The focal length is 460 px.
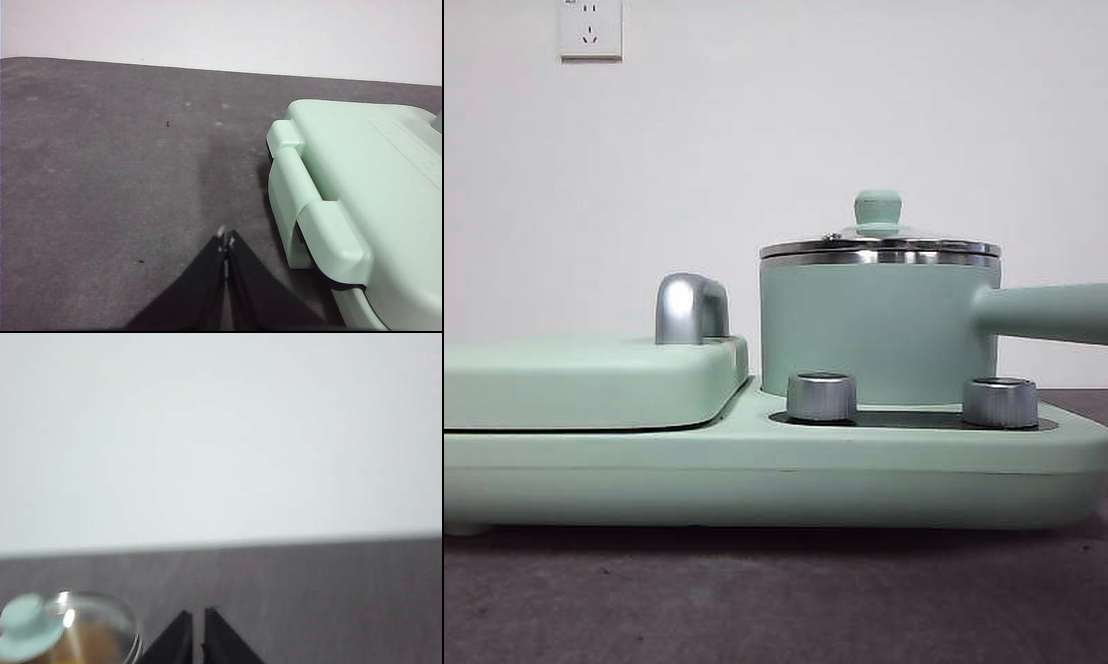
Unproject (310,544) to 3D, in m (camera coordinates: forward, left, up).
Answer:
(0.761, -0.147, -0.075)

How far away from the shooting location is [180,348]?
70.2 centimetres

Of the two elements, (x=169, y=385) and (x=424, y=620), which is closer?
(x=424, y=620)

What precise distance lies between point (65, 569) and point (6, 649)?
1.600 feet

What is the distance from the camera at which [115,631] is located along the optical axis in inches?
15.01

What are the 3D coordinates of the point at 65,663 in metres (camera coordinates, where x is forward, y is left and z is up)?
(0.373, 0.129, -0.137)

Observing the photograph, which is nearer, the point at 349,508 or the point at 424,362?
the point at 424,362

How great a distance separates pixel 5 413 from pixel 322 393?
1.745ft

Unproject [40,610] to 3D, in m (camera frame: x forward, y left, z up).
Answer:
(0.330, 0.133, -0.082)

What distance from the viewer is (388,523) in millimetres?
738

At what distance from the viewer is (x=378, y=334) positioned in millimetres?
650

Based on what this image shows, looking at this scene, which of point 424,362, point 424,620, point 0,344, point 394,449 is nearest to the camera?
point 424,620

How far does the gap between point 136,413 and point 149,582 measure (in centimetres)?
27.4

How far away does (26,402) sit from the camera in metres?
0.776

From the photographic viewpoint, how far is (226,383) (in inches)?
27.94

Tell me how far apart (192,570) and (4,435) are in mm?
414

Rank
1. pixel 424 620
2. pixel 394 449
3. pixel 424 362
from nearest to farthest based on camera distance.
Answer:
pixel 424 620 → pixel 424 362 → pixel 394 449

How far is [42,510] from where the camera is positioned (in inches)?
33.40

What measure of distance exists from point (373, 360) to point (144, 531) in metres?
0.464

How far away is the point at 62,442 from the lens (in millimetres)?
791

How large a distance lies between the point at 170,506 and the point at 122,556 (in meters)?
0.127

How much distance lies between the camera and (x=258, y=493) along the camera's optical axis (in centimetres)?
76.4
